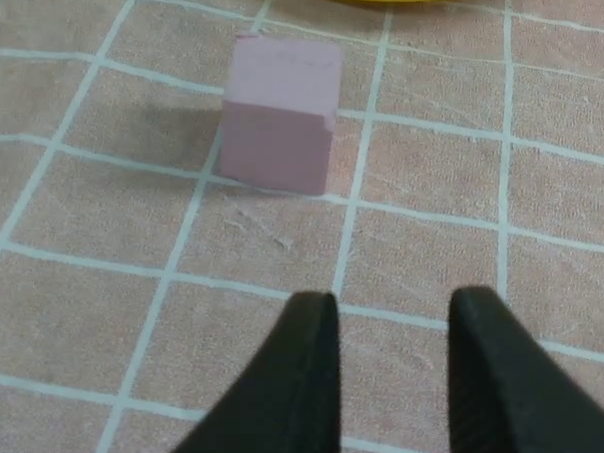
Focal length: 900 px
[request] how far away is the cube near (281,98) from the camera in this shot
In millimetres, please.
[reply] ~265 mm
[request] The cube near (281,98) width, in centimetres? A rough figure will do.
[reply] ~3 cm
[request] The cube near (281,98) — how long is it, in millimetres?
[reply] ~47 mm
